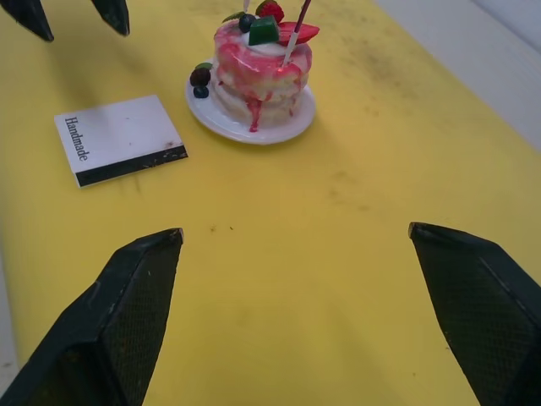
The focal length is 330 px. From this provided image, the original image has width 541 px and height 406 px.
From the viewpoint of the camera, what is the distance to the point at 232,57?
0.253 metres

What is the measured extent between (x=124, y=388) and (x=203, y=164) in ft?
0.729

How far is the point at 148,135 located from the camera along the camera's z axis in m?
0.275

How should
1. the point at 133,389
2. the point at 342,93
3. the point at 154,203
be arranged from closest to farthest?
the point at 133,389 < the point at 154,203 < the point at 342,93

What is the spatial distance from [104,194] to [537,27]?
0.695 m

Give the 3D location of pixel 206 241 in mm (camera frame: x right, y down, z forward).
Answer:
(-44, 30, 236)

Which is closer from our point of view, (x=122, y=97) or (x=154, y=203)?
(x=154, y=203)

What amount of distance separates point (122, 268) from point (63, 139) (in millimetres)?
233

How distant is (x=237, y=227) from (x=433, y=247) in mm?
171

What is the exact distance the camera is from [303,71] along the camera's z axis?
0.868 ft

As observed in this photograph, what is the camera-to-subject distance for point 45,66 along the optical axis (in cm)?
30.2

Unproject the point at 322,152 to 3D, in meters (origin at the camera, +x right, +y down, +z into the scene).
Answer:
(0.049, -0.044, 0.306)

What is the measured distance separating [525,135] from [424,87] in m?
0.141

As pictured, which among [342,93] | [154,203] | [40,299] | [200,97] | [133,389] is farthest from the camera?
[342,93]

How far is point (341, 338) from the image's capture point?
218mm

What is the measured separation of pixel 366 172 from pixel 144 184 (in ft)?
0.627

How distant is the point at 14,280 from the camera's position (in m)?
0.201

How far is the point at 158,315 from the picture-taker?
0.082m

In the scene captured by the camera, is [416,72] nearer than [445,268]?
No

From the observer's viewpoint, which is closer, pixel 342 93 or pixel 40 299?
pixel 40 299

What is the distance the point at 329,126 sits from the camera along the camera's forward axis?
1.070ft

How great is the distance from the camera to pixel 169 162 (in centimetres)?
26.8

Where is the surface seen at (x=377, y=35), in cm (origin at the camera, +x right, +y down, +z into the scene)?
(14.7, -22.4, 44.6)
